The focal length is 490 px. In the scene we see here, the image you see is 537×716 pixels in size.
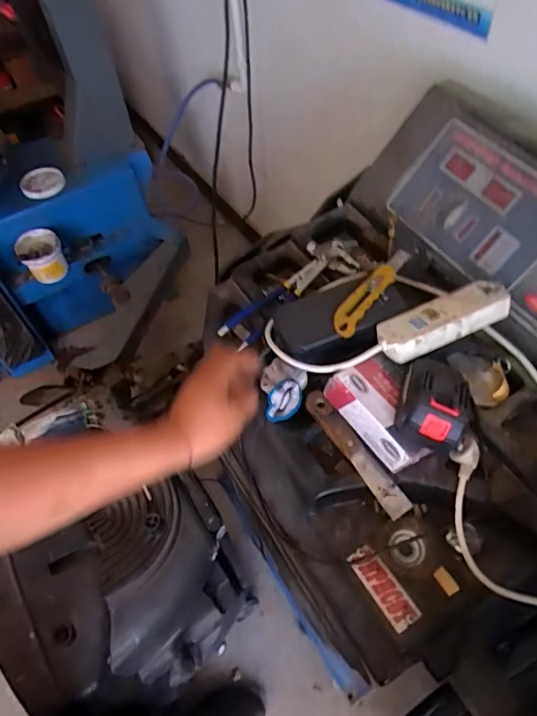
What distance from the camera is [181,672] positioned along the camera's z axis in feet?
3.04

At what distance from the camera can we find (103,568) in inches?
28.55

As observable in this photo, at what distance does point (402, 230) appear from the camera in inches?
30.23

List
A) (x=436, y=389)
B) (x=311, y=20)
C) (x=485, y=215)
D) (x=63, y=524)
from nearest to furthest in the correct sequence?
(x=63, y=524) < (x=436, y=389) < (x=485, y=215) < (x=311, y=20)

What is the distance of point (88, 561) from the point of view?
0.73m

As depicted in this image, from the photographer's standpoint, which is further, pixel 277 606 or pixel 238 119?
pixel 238 119

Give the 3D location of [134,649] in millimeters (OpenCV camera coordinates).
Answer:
(-196, 426, 716)

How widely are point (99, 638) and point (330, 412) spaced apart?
0.45 metres

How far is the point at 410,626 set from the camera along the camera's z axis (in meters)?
0.58

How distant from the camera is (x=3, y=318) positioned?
4.795ft

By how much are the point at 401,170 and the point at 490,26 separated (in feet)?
0.86

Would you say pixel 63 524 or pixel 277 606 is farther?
pixel 277 606

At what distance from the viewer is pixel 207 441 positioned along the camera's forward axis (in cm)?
48.9

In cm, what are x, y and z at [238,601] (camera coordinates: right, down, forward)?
(-6.8, 54.6, 110.0)

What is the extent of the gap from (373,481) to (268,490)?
0.525ft

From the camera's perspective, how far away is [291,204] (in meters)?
1.68

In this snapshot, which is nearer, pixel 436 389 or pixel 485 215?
pixel 436 389

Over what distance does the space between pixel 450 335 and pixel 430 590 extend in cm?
31.4

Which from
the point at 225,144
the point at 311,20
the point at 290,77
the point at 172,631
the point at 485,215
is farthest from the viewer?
the point at 225,144

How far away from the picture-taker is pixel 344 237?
85.3 cm

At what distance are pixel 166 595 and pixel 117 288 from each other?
0.97 metres

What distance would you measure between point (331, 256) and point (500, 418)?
0.34 meters

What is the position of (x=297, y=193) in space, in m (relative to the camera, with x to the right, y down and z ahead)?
(0.099, -0.557, 1.653)
